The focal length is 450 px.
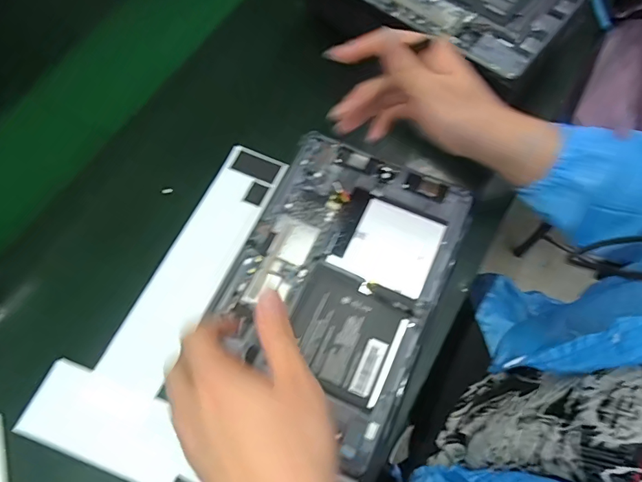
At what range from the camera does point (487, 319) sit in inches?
21.23

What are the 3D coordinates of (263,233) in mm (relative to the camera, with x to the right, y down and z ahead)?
(-50, -7, 403)

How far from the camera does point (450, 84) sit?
1.059 feet

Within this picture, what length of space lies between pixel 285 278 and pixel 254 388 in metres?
0.157

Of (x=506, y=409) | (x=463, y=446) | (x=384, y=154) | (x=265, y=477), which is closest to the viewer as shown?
(x=265, y=477)

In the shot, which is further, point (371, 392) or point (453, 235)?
point (453, 235)

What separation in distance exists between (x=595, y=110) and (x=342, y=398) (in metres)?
0.606

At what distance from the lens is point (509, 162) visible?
358 millimetres

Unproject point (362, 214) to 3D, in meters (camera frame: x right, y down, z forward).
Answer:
(0.038, -0.025, 0.406)

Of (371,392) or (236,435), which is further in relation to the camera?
(371,392)

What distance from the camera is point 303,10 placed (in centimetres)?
50.3

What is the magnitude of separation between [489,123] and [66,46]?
72.7 cm

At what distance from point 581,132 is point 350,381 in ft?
0.911

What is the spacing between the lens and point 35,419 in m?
0.378

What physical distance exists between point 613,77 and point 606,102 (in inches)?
1.47

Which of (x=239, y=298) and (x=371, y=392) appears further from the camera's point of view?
(x=239, y=298)

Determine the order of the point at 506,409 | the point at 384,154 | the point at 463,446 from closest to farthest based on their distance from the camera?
the point at 506,409, the point at 463,446, the point at 384,154

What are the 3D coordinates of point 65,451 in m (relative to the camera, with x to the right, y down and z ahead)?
(-0.198, 0.164, 0.368)

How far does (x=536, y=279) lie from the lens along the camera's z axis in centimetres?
112.9

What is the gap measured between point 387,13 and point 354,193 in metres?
0.174

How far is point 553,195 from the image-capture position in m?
0.364

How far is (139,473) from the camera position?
0.357 meters

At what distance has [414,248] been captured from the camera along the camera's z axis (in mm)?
388
